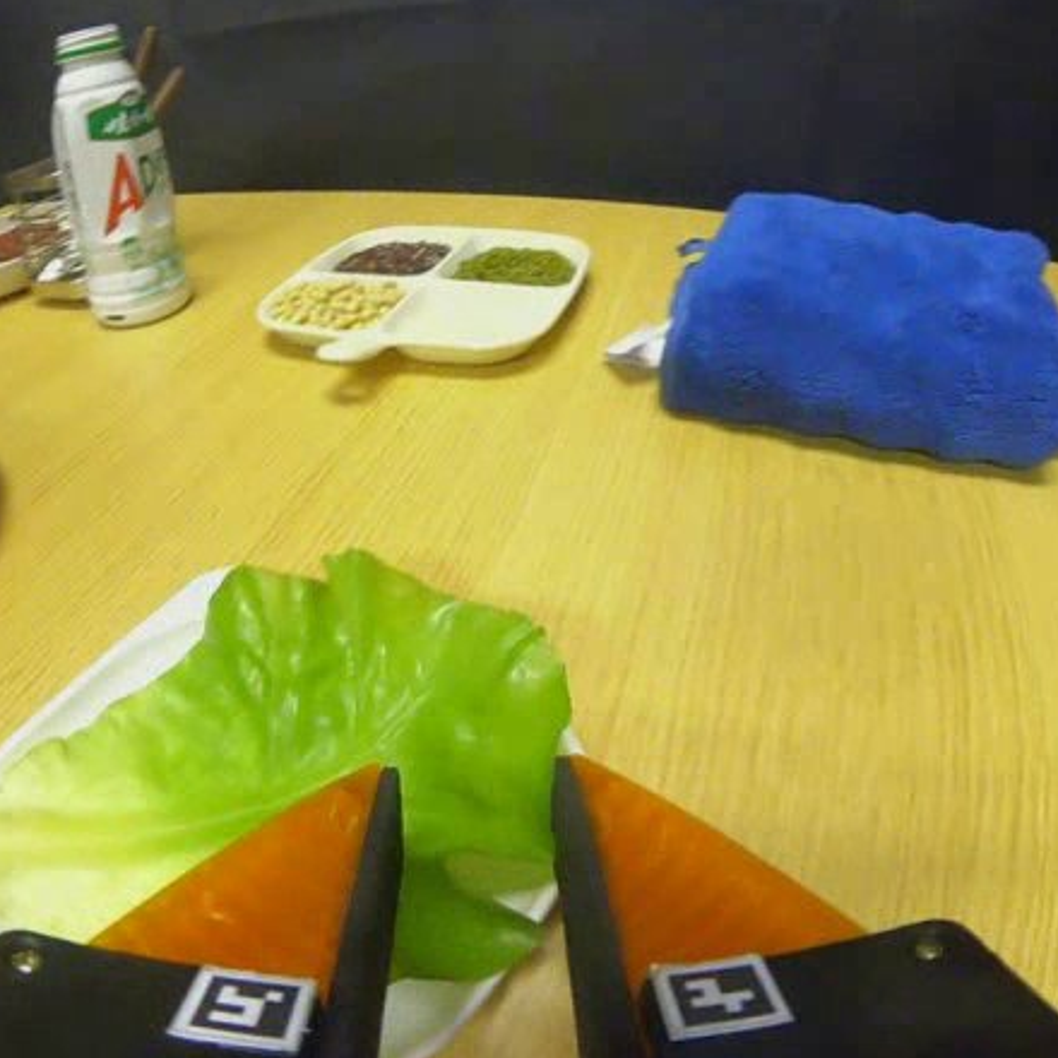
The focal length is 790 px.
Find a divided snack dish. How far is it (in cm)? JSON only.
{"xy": [465, 321], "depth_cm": 40.1}
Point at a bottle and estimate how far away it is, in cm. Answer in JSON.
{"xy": [119, 176], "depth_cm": 39.4}
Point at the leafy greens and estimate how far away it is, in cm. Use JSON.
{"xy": [299, 717], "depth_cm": 15.5}
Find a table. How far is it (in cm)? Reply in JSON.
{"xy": [888, 667], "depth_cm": 19.9}
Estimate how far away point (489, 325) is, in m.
0.394
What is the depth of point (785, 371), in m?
0.296
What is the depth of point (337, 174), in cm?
73.8
